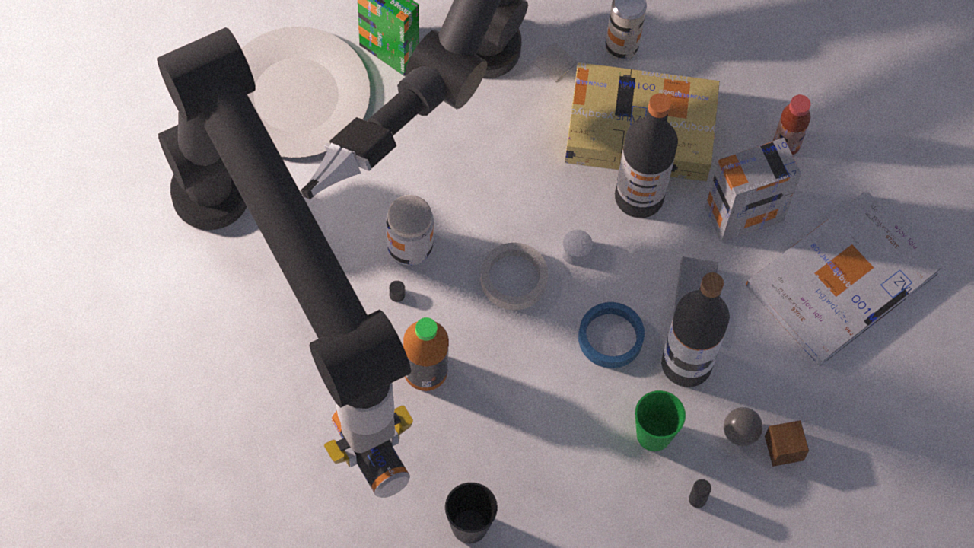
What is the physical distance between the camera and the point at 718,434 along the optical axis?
10.439 feet

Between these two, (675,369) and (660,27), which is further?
(660,27)

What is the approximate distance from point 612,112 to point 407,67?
364 millimetres

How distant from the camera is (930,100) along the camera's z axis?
3412 millimetres

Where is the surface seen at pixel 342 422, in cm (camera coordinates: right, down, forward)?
(-18.6, 19.1, 281.7)

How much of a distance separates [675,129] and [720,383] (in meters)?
0.396

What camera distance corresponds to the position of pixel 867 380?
322.2 centimetres

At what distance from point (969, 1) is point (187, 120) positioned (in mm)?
1366

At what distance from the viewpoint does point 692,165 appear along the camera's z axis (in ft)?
10.828

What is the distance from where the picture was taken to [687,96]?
3335 mm

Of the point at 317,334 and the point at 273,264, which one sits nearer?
the point at 317,334

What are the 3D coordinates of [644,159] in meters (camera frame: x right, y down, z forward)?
(0.225, -0.164, 3.142)

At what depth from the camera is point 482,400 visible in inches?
125.63

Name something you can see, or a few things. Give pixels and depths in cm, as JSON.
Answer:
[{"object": "cylinder", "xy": [577, 247], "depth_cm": 325.7}]

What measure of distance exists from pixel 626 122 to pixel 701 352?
421mm

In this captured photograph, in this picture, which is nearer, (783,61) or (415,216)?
(415,216)

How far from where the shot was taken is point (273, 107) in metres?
3.366

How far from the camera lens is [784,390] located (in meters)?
3.212
